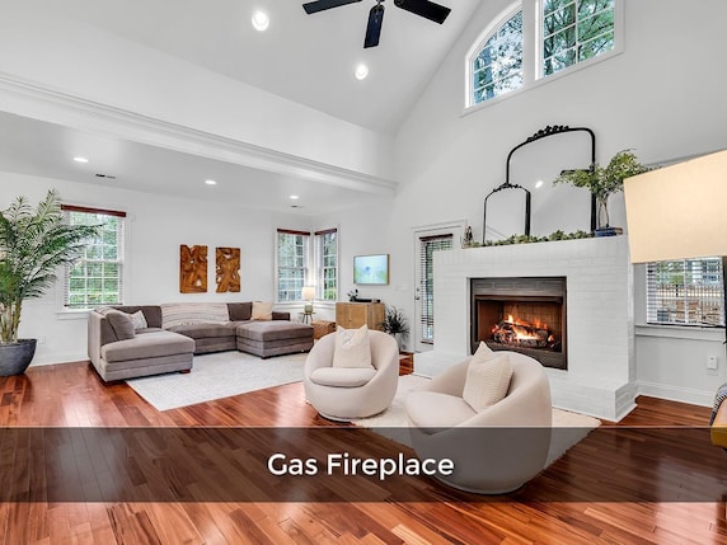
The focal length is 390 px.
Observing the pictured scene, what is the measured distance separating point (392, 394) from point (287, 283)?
5662mm

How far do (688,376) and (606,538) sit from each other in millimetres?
2928

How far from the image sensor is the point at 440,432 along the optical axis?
2.21 meters

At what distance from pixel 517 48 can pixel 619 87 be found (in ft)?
5.24

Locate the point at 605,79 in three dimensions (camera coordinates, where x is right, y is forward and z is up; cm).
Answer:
(275, 442, 220)

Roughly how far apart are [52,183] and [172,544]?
604cm

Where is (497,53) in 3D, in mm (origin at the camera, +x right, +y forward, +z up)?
(1911, 5538, 3122)

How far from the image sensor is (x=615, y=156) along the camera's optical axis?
3.91 metres

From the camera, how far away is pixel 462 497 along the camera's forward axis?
2182mm

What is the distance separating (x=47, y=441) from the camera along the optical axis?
9.64 ft

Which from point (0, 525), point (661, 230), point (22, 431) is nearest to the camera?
point (661, 230)

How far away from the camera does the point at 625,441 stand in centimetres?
299

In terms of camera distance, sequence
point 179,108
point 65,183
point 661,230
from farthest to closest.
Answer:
point 65,183 > point 179,108 > point 661,230

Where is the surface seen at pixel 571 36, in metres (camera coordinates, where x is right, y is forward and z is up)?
(2.56, 4.79, 2.92)

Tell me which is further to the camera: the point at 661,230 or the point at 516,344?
the point at 516,344

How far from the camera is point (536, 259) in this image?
14.2ft

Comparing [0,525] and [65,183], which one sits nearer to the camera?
[0,525]

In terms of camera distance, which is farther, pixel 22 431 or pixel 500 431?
pixel 22 431

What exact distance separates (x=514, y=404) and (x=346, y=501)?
1067 mm

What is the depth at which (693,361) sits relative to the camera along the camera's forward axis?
385 centimetres

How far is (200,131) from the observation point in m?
4.47

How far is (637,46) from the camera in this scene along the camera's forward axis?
4.19 meters

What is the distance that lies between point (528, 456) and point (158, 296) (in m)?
6.52
